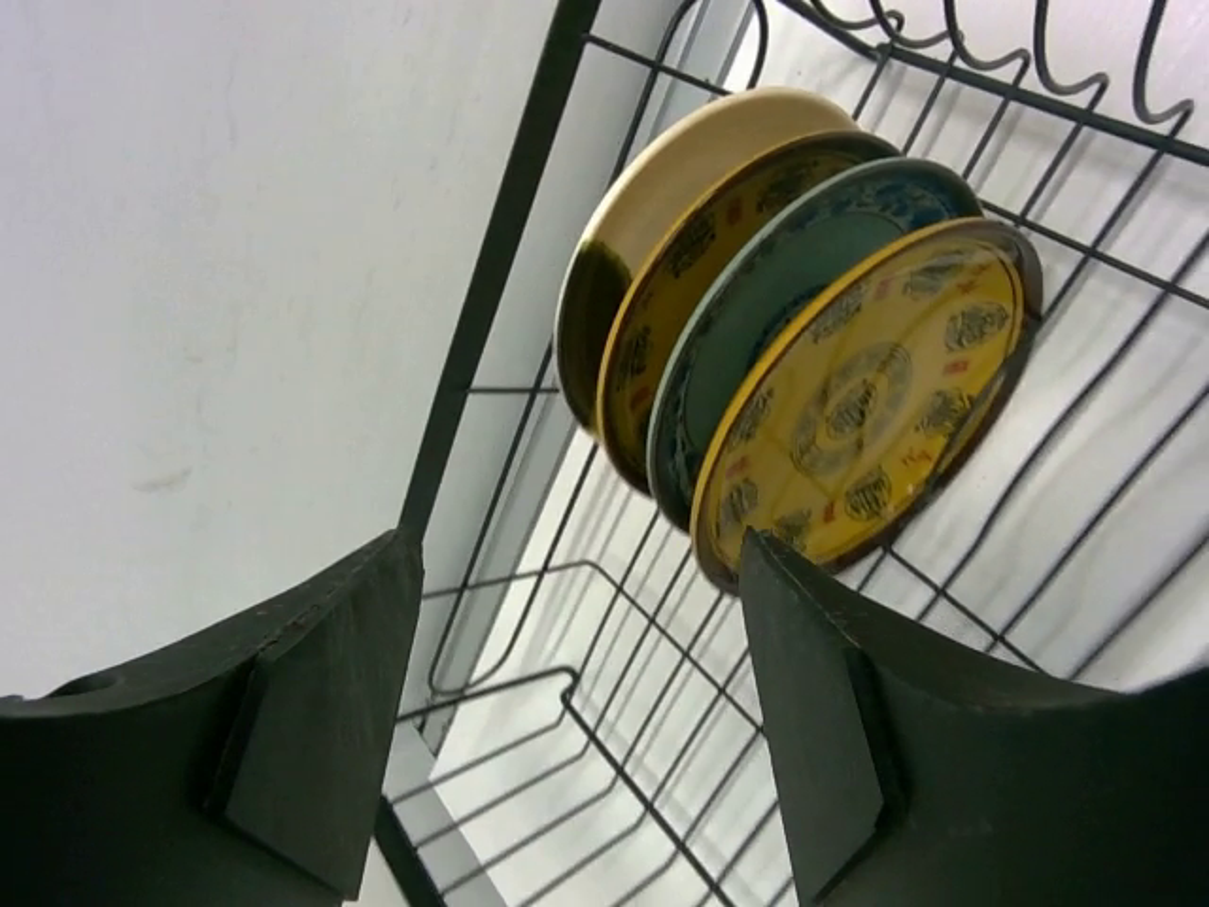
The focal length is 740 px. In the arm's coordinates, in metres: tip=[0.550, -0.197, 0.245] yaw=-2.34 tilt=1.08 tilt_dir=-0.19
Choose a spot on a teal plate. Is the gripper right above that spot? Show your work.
Teal plate: at (756, 312)
Going straight down, the gripper lands at: (969, 479)
Error right in the image ≈ -0.019 m
Error up in the image ≈ 0.057 m
Image right, in the arm's axes = (cos(yaw), sin(yaw)) = (cos(-2.34), sin(-2.34)) = (-0.696, -0.718)
Image up, in the arm's axes = (-sin(yaw), cos(yaw)) = (0.718, -0.696)
Move = error right × image right + error up × image up = -0.019 × (-0.696, -0.718) + 0.057 × (0.718, -0.696) = (0.054, -0.026) m
New position = tip + move = (0.550, -0.197) + (0.054, -0.026) = (0.604, -0.223) m
Distance to move = √(0.054² + (-0.026)²) = 0.060 m
Lined up (within 0.02 m)? 0.060 ≥ 0.02, so no
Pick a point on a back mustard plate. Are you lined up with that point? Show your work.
Back mustard plate: at (688, 254)
Going straight down, the gripper lands at: (969, 479)
Error right in the image ≈ -0.034 m
Error up in the image ≈ 0.076 m
Image right, in the arm's axes = (cos(yaw), sin(yaw)) = (cos(-2.34), sin(-2.34)) = (-0.696, -0.718)
Image up, in the arm's axes = (-sin(yaw), cos(yaw)) = (0.718, -0.696)
Move = error right × image right + error up × image up = -0.034 × (-0.696, -0.718) + 0.076 × (0.718, -0.696) = (0.078, -0.028) m
New position = tip + move = (0.550, -0.197) + (0.078, -0.028) = (0.628, -0.225) m
Distance to move = √(0.078² + (-0.028)²) = 0.083 m
Lined up (within 0.02 m)? 0.083 ≥ 0.02, so no
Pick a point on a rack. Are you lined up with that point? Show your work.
Rack: at (497, 256)
Going straight down, the gripper lands at: (969, 479)
Error right in the image ≈ -0.105 m
Error up in the image ≈ 0.084 m
Image right, in the arm's axes = (cos(yaw), sin(yaw)) = (cos(-2.34), sin(-2.34)) = (-0.696, -0.718)
Image up, in the arm's axes = (-sin(yaw), cos(yaw)) = (0.718, -0.696)
Move = error right × image right + error up × image up = -0.105 × (-0.696, -0.718) + 0.084 × (0.718, -0.696) = (0.133, 0.017) m
New position = tip + move = (0.550, -0.197) + (0.133, 0.017) = (0.683, -0.180) m
Distance to move = √(0.133² + 0.017²) = 0.134 m
Lined up (within 0.02 m)? 0.134 ≥ 0.02, so no
